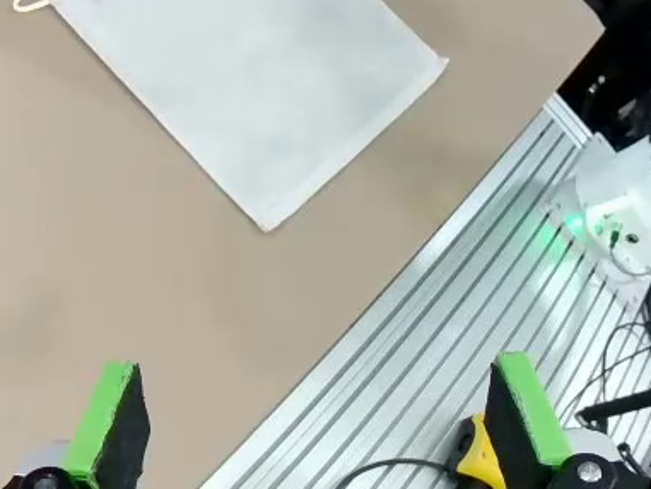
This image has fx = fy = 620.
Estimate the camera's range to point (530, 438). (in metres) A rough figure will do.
0.11 metres.

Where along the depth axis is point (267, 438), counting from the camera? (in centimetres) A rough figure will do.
64 centimetres.

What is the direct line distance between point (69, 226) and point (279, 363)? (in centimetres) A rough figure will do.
22 centimetres.

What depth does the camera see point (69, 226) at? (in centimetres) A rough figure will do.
49 centimetres.

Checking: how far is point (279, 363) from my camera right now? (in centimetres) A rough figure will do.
53 centimetres.

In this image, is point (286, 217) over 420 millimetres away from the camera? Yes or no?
Yes.

